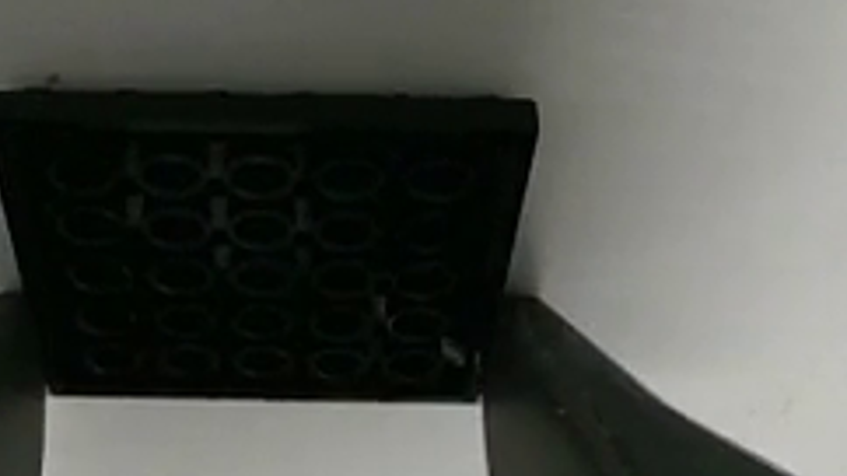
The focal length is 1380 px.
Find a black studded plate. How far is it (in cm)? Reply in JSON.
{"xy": [215, 243], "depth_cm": 13.1}
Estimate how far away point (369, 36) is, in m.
0.113
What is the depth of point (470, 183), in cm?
12.1
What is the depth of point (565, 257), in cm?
13.5
